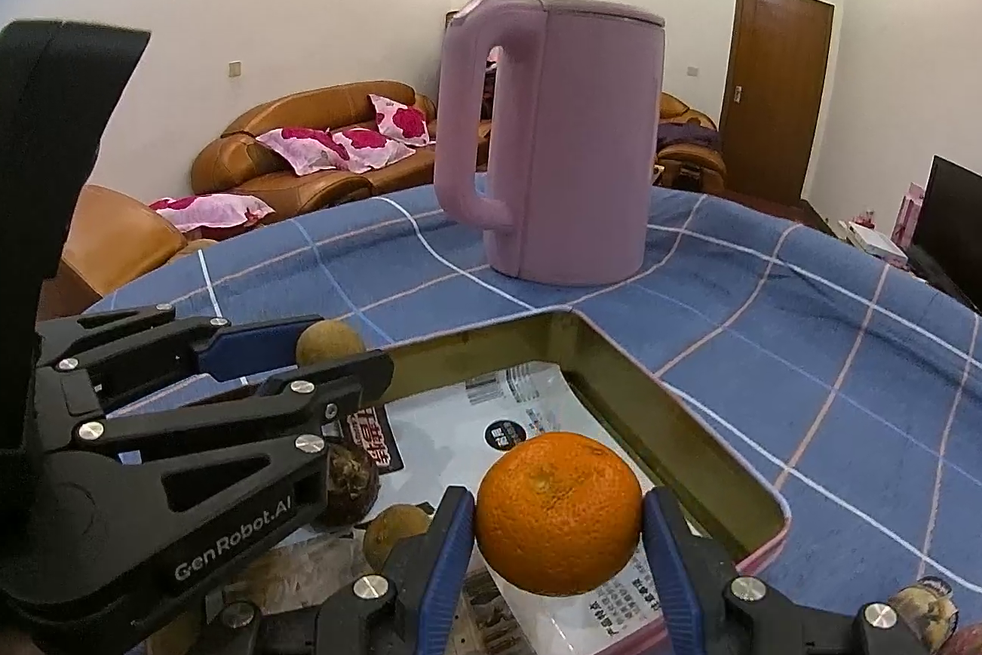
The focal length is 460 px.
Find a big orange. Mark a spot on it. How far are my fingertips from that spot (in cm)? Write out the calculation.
Where the fingertips would meet: pixel (558, 505), depth ≈ 12.9 cm
Big orange: pixel (560, 504), depth ≈ 10.8 cm
Forward = object depth - fingertip depth = 10.8 - 12.9 = -2.1 cm
Right of the fingertips ≈ 0.0 cm
Down from the fingertips ≈ -0.6 cm
Distance = sqrt(forward^2 + right^2 + down^2) = sqrt((-2.1)^2 + 0.0^2 + (-0.6)^2) = 2.2 cm
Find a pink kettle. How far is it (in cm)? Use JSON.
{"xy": [564, 211], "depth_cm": 31.6}
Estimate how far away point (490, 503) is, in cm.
11.4
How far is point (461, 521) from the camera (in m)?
0.10
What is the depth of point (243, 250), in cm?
30.6
